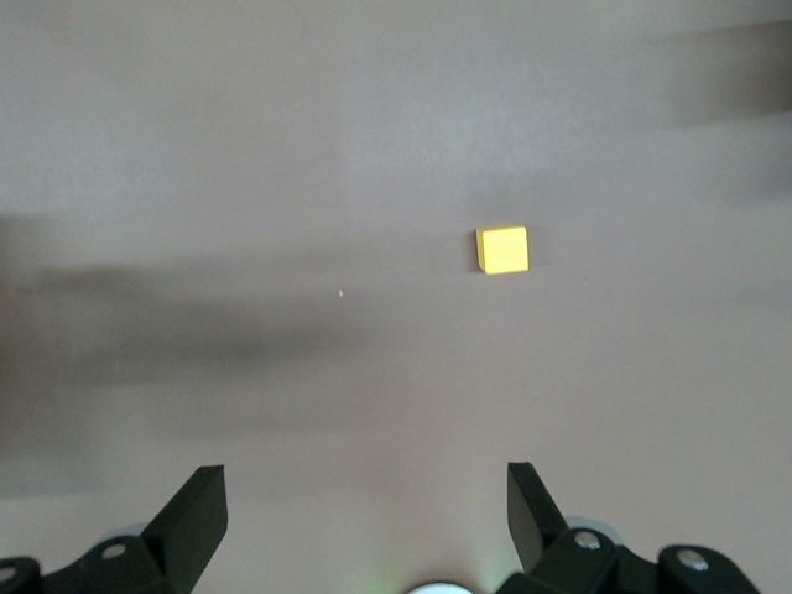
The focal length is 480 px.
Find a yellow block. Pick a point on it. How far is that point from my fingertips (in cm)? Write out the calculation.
Where the fingertips would meet: at (367, 473), depth ≈ 16.4 cm
Yellow block: at (504, 248), depth ≈ 54.7 cm
Ahead = object depth - fingertip depth = 54.7 - 16.4 = 38.3 cm
Right of the fingertips ≈ 13.1 cm
Down from the fingertips ≈ -11.8 cm
Distance = √(ahead² + right² + down²) = √(38.3² + 13.1² + (-11.8)²) = 42.2 cm
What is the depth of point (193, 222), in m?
0.59
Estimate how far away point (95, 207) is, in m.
0.58
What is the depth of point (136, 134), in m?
0.56
